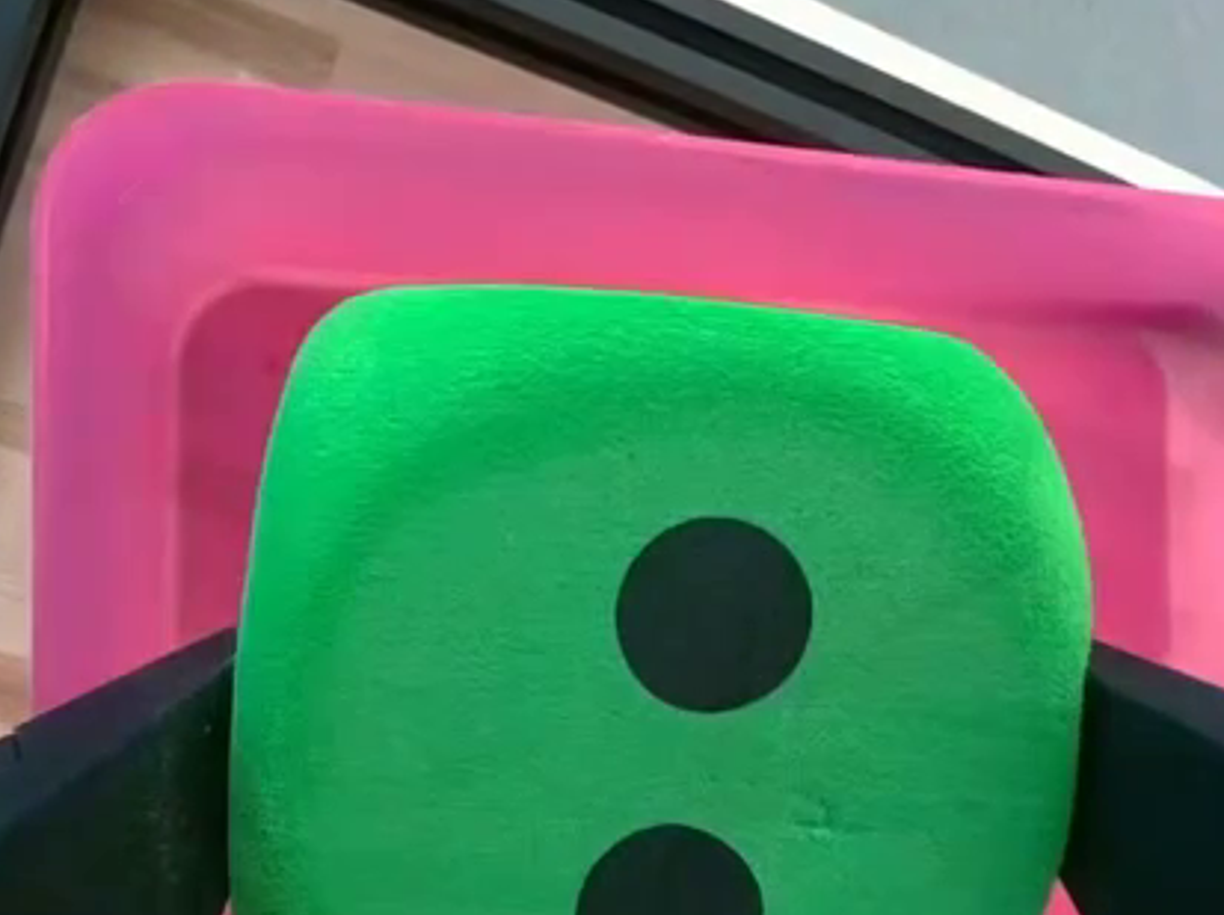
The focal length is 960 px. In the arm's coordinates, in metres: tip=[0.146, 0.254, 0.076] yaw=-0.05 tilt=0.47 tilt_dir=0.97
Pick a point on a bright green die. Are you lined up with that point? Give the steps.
Bright green die: at (665, 649)
Where the gripper would land: (641, 650)
Offset right in the picture ~ -0.007 m (as if seen from straight overhead; perspective puts the point's pixel right of the landing spot)
Offset up in the picture ~ 0.004 m
Picture right, in the arm's axes = (cos(yaw), sin(yaw)) = (cos(-0.05), sin(-0.05)) = (0.999, -0.050)
Picture up, in the arm's axes = (-sin(yaw), cos(yaw)) = (0.050, 0.999)
Move = offset right * picture right + offset up * picture up = -0.007 * (0.999, -0.050) + 0.004 * (0.050, 0.999) = (-0.007, 0.004) m
New position = tip + move = (0.146, 0.254) + (-0.007, 0.004) = (0.139, 0.258) m
Distance to move = sqrt((-0.007)**2 + 0.004**2) = 0.008 m
Lined up (within 0.02 m)? 0.008 < 0.02, so yes
